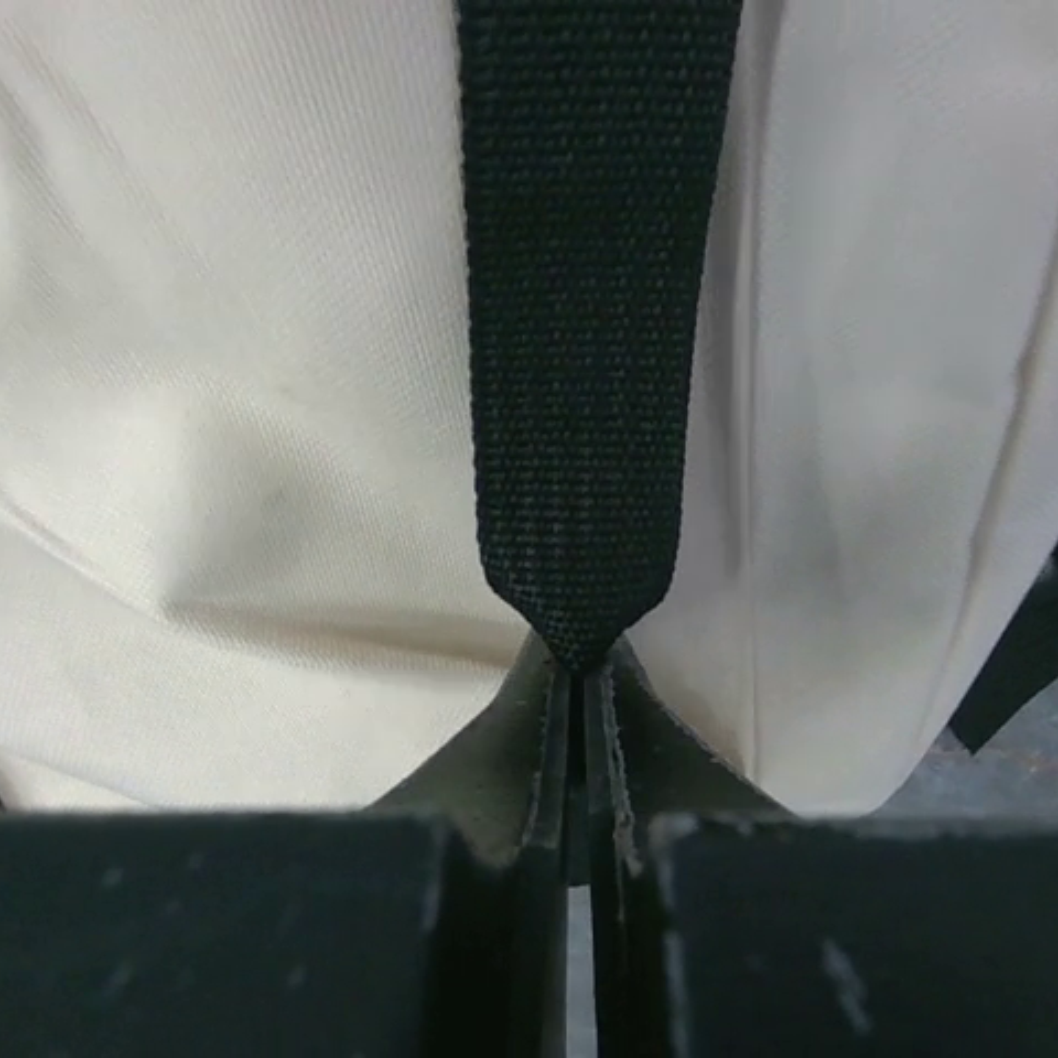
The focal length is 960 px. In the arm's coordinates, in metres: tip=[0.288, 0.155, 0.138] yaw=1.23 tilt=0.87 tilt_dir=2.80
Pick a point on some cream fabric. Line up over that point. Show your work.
Cream fabric: at (67, 243)
Going straight down, the gripper lands at: (582, 581)
Offset right in the image ≈ -0.070 m
Offset up in the image ≈ 0.057 m
Image right, in the arm's axes = (cos(yaw), sin(yaw)) = (cos(1.23), sin(1.23)) = (0.334, 0.942)
Image up, in the arm's axes = (-sin(yaw), cos(yaw)) = (-0.942, 0.334)
Move = offset right × image right + offset up × image up = -0.070 × (0.334, 0.942) + 0.057 × (-0.942, 0.334) = (-0.077, -0.047) m
Target = tip + move = (0.288, 0.155) + (-0.077, -0.047) = (0.211, 0.108) m
Distance to move = √((-0.077)² + (-0.047)²) = 0.090 m
Lined up before the move (within 0.02 m)? 0.090 ≥ 0.02, so no
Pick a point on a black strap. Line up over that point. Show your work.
Black strap: at (591, 78)
Going straight down, the gripper lands at: (582, 581)
Offset right in the image ≈ 0.001 m
Offset up in the image ≈ 0.067 m
Image right, in the arm's axes = (cos(yaw), sin(yaw)) = (cos(1.23), sin(1.23)) = (0.334, 0.942)
Image up, in the arm's axes = (-sin(yaw), cos(yaw)) = (-0.942, 0.334)
Move = offset right × image right + offset up × image up = 0.001 × (0.334, 0.942) + 0.067 × (-0.942, 0.334) = (-0.063, 0.023) m
Target = tip + move = (0.288, 0.155) + (-0.063, 0.023) = (0.225, 0.178) m
Distance to move = √((-0.063)² + 0.023²) = 0.067 m
Lined up before the move (within 0.02 m)? 0.067 ≥ 0.02, so no
